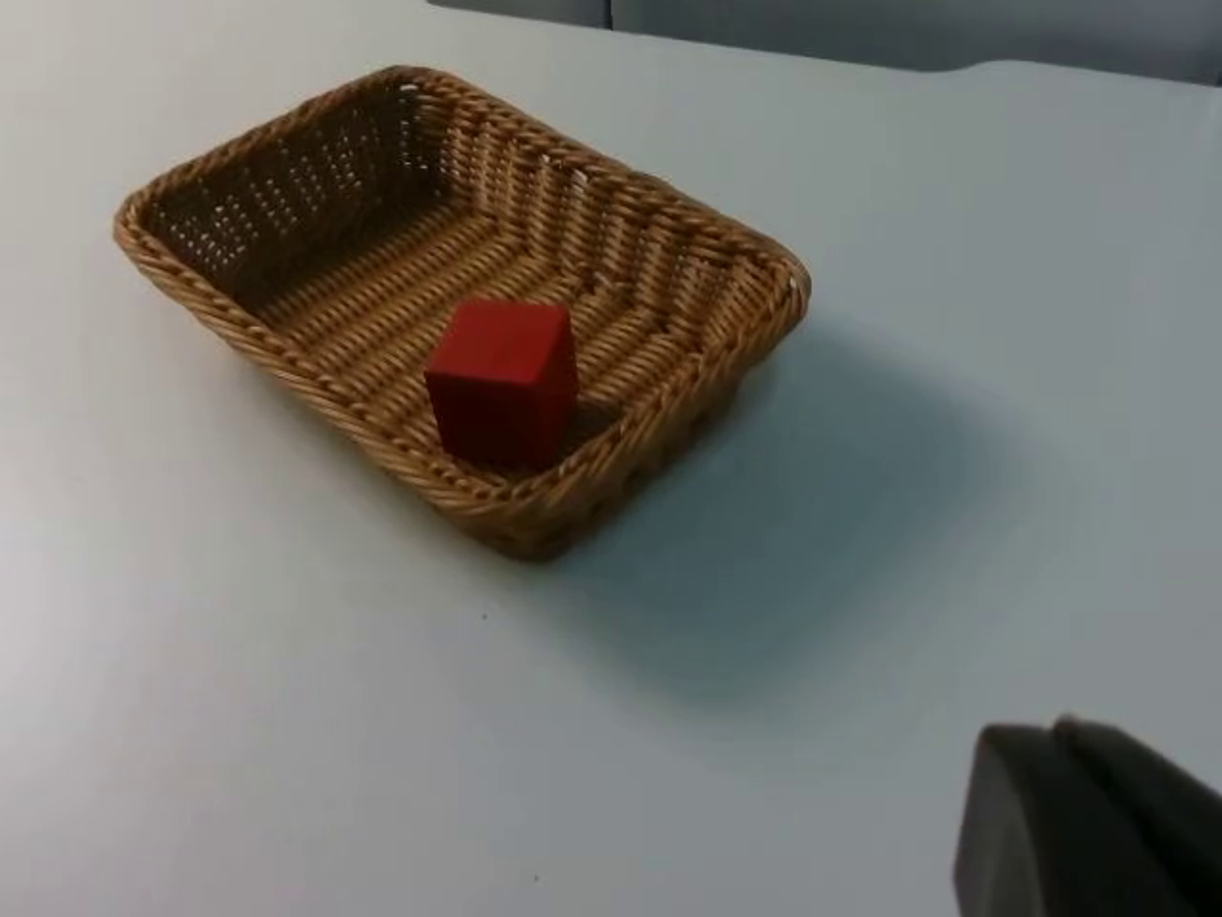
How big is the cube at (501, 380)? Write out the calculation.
Actual size ≈ 7.4 cm
Edges: (501, 300), (501, 470)
Size in the image = 470 - 300 = 170 px
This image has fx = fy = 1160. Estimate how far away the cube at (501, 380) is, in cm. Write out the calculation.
Depth = focal length · actual size / size in the image = 1160 · 7.4 / 170 = 50.5 cm
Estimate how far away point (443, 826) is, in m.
0.412
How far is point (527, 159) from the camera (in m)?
0.590
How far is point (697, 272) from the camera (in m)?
0.538
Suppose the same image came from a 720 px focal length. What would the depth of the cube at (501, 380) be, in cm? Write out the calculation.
Depth = focal length · actual size / size in the image = 720 · 7.4 / 170 = 31.3 cm
